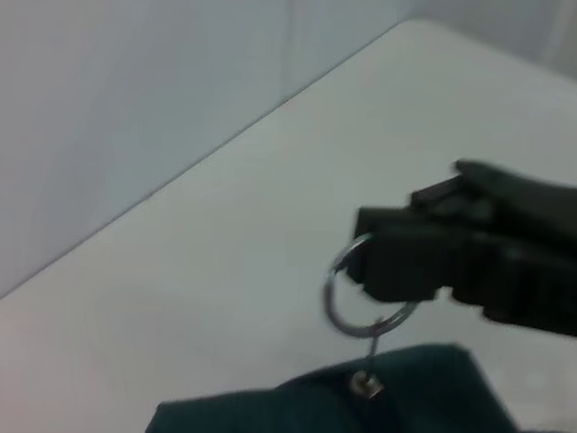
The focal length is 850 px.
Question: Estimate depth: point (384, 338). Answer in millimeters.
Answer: Around 518 mm.

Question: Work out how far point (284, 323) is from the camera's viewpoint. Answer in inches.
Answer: The camera is 21 in from point (284, 323).

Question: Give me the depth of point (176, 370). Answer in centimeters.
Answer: Its depth is about 49 cm.

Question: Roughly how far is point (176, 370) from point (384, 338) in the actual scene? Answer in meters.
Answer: I get 0.13 m.

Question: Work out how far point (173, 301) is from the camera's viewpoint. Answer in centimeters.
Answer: The depth is 53 cm.

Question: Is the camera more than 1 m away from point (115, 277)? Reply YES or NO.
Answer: NO.

